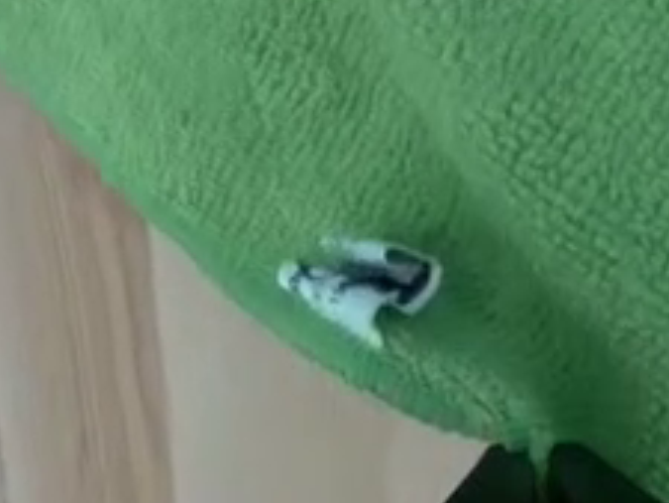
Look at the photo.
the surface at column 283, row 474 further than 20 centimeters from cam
no

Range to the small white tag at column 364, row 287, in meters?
approx. 0.130 meters

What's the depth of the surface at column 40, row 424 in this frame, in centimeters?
approx. 18.7 centimeters

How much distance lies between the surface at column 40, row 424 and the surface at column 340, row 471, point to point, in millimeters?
approx. 65 millimeters

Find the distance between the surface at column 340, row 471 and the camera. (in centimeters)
approx. 15.4 centimeters

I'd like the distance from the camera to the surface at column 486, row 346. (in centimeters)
approx. 12.6 centimeters

